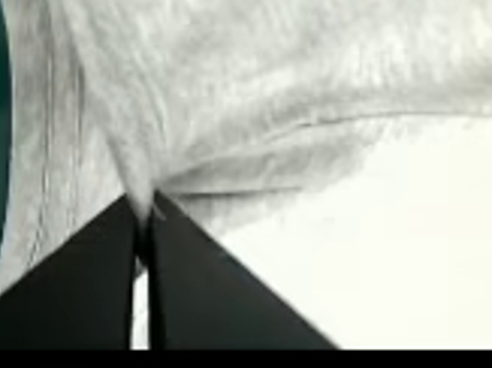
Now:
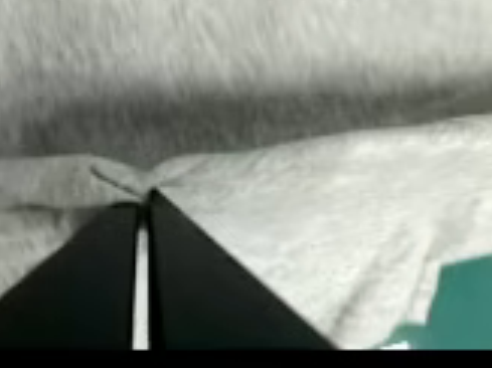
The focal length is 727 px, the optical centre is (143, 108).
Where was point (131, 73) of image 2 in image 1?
out of view
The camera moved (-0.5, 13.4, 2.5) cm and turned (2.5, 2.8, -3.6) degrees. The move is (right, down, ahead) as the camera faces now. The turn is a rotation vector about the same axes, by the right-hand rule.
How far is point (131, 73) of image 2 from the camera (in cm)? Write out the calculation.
Match in image 1: out of view, so can't triangulate
Depth by eye ≈ 16.4 cm
